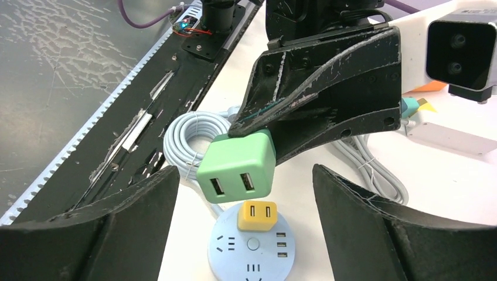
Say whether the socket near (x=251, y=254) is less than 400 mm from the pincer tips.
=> yes
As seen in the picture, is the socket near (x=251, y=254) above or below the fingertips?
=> below
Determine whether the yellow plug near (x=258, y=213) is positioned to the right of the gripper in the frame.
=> yes
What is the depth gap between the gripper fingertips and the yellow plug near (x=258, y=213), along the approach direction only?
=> 35 mm
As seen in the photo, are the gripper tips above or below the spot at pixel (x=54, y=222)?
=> above
